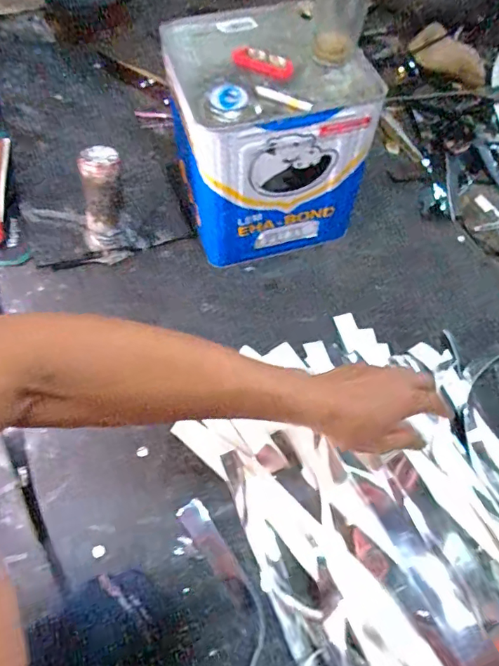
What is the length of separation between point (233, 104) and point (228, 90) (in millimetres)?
17

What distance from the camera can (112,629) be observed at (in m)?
0.525

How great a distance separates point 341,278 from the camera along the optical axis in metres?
0.711

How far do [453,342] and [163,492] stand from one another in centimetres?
43.2

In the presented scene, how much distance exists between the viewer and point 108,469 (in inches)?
23.46

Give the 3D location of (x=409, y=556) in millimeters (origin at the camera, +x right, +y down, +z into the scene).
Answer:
(158, 219, 490)

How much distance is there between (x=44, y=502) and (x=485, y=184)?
0.838 m

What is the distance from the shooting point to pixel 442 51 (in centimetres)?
94.6

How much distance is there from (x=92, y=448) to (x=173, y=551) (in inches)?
6.18

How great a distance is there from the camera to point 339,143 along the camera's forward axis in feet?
1.867

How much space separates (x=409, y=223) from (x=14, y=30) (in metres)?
0.962

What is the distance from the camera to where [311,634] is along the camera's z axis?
527mm

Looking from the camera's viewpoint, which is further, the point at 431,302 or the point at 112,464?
the point at 431,302

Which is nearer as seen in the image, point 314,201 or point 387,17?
point 314,201

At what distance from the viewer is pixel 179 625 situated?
533 mm

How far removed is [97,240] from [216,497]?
15.37 inches

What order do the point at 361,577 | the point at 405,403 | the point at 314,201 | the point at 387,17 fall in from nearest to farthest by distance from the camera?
the point at 405,403 → the point at 361,577 → the point at 314,201 → the point at 387,17

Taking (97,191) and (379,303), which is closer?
(97,191)

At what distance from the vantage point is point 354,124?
549mm

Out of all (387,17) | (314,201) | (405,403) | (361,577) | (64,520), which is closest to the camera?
(405,403)

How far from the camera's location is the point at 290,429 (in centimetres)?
58.9

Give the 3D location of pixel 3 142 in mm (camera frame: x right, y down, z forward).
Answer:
(-399, -309, 740)

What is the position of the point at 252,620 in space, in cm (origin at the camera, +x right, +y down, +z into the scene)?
(0.3, 30.6, 53.5)
